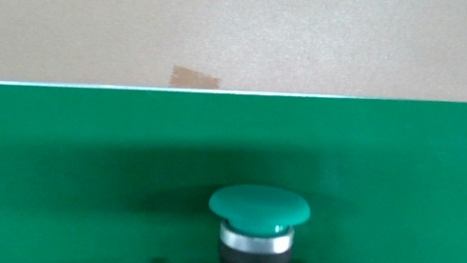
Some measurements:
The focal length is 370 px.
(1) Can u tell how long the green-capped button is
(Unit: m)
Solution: 0.037 m
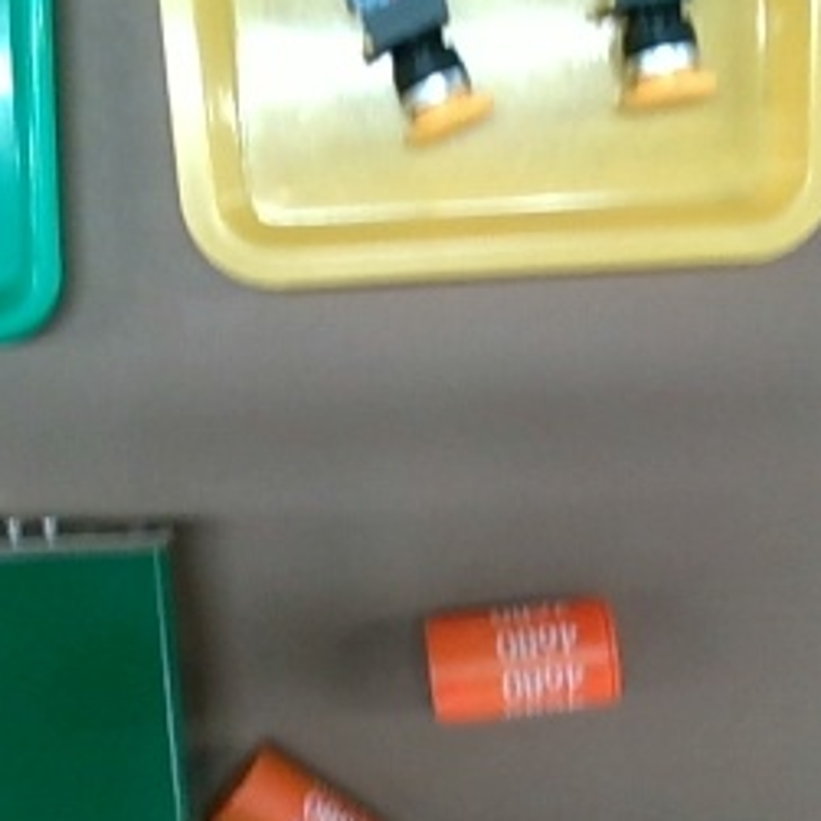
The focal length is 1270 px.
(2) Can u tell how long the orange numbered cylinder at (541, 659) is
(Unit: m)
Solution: 0.080 m
